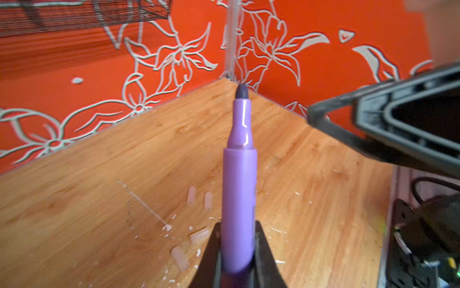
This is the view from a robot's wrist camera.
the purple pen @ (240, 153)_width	1.4 cm
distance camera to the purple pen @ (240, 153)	6.3 cm
